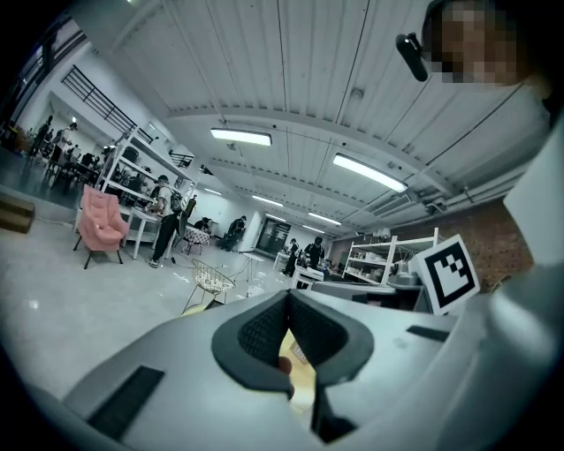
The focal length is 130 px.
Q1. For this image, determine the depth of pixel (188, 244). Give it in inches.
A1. 127.2

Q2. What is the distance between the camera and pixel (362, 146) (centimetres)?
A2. 147.9

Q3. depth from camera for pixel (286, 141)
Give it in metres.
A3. 2.208

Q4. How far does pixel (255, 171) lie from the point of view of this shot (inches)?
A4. 141.7

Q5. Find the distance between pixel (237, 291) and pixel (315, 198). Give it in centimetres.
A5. 331.5

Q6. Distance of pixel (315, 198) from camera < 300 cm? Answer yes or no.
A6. No

